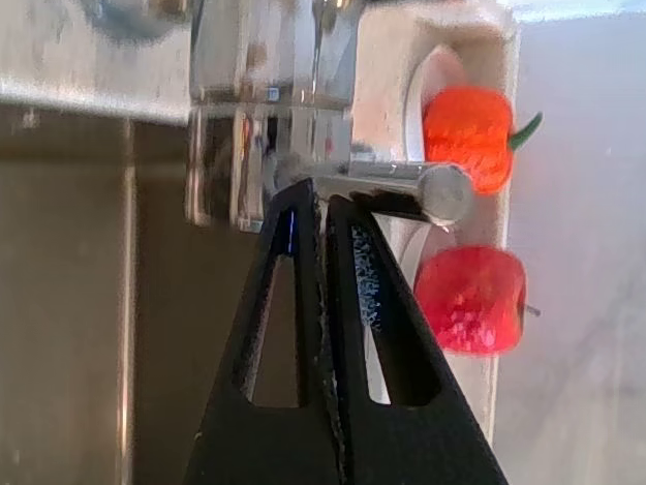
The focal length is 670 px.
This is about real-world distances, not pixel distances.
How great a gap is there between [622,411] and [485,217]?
172 millimetres

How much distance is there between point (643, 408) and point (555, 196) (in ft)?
0.543

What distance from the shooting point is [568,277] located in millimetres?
532

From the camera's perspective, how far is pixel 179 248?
52.6 centimetres

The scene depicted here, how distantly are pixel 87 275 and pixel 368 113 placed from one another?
0.245 metres

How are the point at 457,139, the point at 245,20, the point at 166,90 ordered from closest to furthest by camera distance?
the point at 245,20
the point at 166,90
the point at 457,139

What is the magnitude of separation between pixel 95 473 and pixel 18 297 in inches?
6.46

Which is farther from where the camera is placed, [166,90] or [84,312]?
[84,312]

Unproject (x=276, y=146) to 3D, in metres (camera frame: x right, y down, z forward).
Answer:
(-0.014, -0.028, 0.192)

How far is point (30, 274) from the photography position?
454 mm

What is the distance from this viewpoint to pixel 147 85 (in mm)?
241

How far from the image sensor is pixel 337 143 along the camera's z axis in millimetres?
198

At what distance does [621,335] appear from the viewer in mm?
518

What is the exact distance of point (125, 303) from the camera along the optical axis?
0.541 metres

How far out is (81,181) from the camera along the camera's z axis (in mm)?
495

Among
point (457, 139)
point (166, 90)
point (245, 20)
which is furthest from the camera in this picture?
point (457, 139)

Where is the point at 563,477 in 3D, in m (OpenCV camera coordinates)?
(0.181, 0.179, 0.537)

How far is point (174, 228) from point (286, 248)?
16.59 inches

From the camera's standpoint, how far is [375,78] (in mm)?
447

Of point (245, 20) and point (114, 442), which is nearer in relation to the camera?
point (245, 20)

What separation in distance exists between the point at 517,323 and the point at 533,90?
0.184 meters

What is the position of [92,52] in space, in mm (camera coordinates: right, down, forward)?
(-76, -63, 215)

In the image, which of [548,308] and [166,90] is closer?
[166,90]
